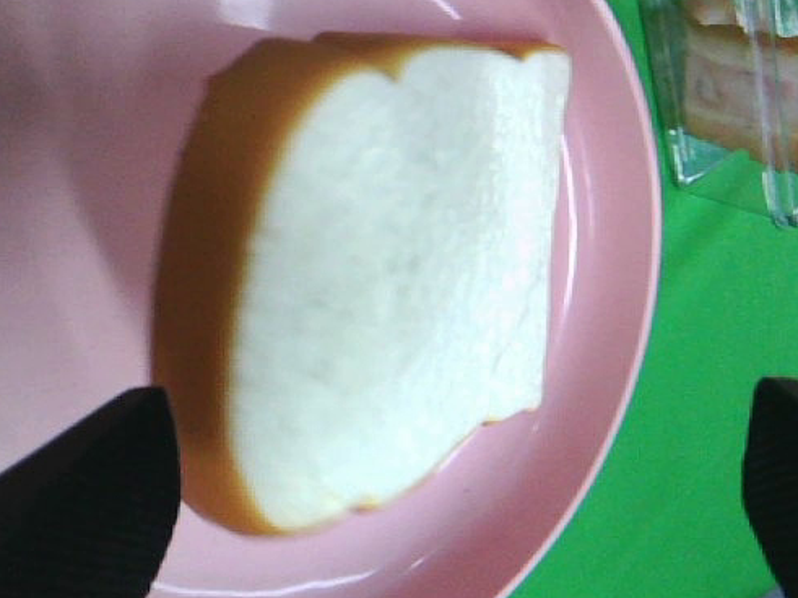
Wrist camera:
Moving straight along its axis, the tool tip reaches the level of the plate at 96,4 after 65 millimeters.
The sideways correction needed to align the end effector with the plate at 96,4 is 71 millimeters left.
